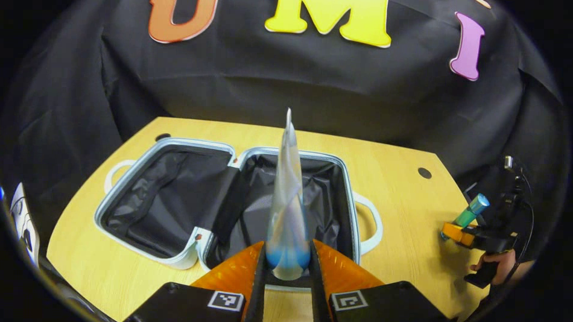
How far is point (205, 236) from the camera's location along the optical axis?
0.229m

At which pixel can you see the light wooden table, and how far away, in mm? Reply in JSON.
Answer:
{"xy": [402, 195], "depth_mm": 421}

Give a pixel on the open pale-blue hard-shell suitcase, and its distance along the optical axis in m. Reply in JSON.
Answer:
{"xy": [172, 252], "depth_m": 0.237}

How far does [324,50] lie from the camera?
1.418 feet

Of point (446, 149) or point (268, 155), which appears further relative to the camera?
point (446, 149)

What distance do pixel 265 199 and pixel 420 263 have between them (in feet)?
1.185

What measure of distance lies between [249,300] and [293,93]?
56.6 centimetres

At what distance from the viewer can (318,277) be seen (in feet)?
0.282

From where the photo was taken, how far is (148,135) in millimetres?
548

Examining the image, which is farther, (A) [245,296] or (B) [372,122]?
(B) [372,122]

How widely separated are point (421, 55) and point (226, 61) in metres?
0.588

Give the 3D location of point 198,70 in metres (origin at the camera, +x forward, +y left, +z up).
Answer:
(0.512, 0.289, 0.332)

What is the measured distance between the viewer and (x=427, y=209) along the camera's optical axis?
38.2cm

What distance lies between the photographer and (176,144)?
0.413m

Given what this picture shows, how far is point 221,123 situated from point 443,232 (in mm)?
767

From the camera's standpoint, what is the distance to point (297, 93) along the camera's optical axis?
539 millimetres

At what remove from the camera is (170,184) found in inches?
14.04

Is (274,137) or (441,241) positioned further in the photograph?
(274,137)

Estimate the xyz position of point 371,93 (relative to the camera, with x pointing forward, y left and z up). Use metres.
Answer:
(0.498, -0.253, 0.229)
